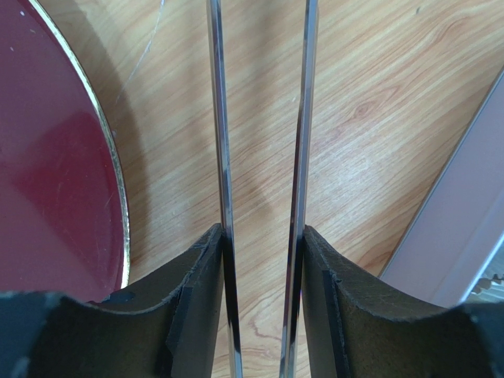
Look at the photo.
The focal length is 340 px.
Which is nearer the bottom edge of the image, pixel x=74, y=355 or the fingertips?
Pixel x=74, y=355
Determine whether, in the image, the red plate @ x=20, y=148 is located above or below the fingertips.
Above
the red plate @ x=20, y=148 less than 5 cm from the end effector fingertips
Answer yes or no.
No
